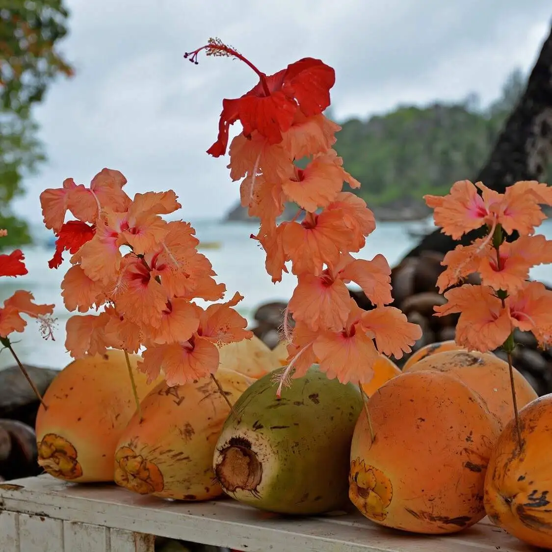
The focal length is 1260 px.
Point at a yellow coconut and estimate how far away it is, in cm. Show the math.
Location: (177, 438)
Edge pixels: (136, 491), (230, 370)
Apparent span = √((230 − 136)² + (491 − 370)²) = 153 px
True span ≈ 20.5 cm
Depth = focal length × true span / apparent span = 1260 × 20.5 / 153 = 168.8 cm
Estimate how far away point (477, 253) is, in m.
1.355
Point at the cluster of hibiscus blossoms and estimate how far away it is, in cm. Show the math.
Location: (314, 224)
Edge pixels: (215, 39), (364, 381)
Apparent span = √((364 − 215)² + (381 − 39)²) = 373 px
True span ≈ 41.8 cm
Depth = focal length × true span / apparent span = 1260 × 41.8 / 373 = 141.2 cm
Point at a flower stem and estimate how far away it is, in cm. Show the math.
Location: (514, 400)
Edge pixels: (508, 351), (520, 449)
Apparent span = √((520 − 508)² + (449 − 351)²) = 99 px
True span ≈ 11.2 cm
Depth = focal length × true span / apparent span = 1260 × 11.2 / 99 = 142.5 cm
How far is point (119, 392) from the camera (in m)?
1.831
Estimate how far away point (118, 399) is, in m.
1.822
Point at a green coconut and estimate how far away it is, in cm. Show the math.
Location: (290, 445)
Edge pixels: (235, 498), (354, 384)
Apparent span = √((354 − 235)² + (498 − 384)²) = 165 px
True span ≈ 20.7 cm
Depth = focal length × true span / apparent span = 1260 × 20.7 / 165 = 158.1 cm
